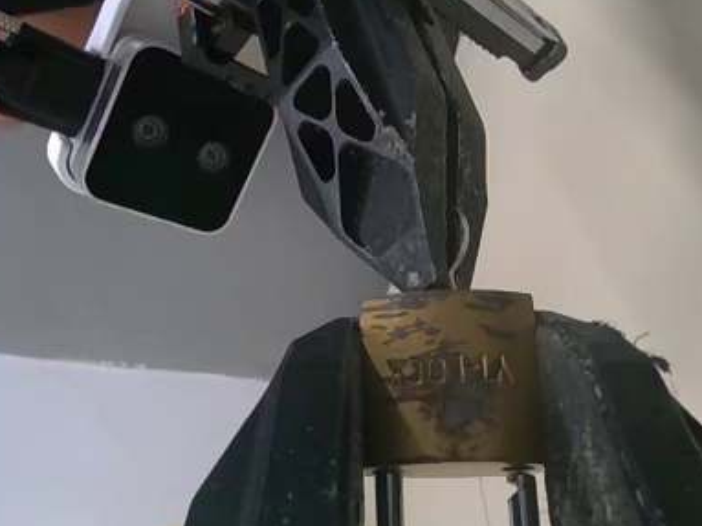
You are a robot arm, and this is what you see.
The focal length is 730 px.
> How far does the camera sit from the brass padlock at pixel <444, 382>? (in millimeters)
About 89 millimeters from the camera.
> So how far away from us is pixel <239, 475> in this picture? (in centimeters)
The camera is 6.9 centimeters from pixel <239, 475>.
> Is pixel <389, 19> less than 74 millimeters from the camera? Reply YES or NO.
NO.
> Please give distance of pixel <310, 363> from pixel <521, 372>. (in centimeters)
I get 2.7 centimeters.
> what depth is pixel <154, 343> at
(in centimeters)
I'd estimate 86.7 centimeters.
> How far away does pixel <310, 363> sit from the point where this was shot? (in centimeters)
8.2 centimeters.
